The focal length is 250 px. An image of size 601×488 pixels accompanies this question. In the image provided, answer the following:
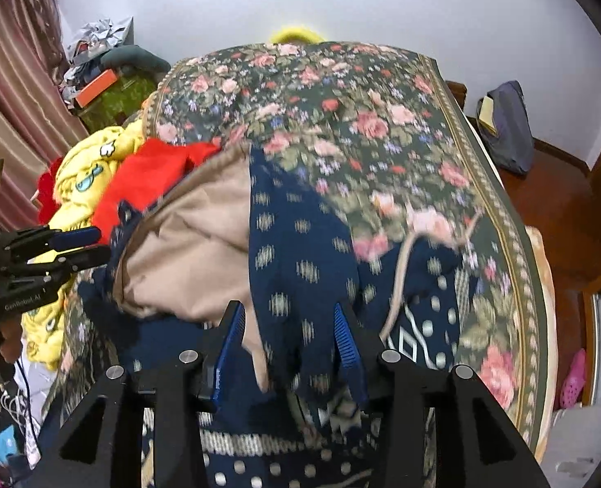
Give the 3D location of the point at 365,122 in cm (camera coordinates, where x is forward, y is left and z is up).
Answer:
(37.0, -10.8, 19.6)

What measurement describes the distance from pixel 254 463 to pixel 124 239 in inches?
8.91

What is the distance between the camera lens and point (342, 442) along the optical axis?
0.436 feet

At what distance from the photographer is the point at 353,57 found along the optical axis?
0.423 meters

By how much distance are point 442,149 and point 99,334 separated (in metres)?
0.546

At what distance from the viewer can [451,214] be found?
0.777 feet

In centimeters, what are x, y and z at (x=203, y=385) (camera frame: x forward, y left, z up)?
(6.2, 2.8, -4.2)

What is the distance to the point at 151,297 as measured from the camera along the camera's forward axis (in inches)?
7.56

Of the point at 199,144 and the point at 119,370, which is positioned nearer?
the point at 119,370

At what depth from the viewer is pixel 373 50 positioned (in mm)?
443

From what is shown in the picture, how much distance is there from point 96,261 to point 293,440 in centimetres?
20.7

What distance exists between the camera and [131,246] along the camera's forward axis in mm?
204

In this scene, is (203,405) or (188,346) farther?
(188,346)

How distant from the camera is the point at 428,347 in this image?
152 millimetres

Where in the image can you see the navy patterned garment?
[302,237]

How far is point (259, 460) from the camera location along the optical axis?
0.128 meters

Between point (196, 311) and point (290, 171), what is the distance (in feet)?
0.603

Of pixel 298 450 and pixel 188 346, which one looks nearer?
pixel 298 450
